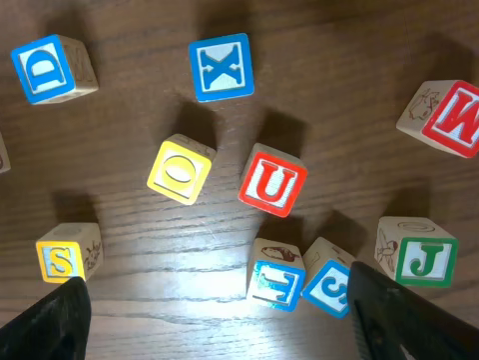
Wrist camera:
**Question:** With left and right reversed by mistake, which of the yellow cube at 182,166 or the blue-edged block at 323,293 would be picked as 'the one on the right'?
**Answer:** the yellow cube

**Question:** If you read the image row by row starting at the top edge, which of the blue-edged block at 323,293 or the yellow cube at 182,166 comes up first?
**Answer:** the yellow cube

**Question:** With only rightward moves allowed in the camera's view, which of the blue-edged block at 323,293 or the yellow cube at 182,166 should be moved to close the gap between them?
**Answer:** the yellow cube

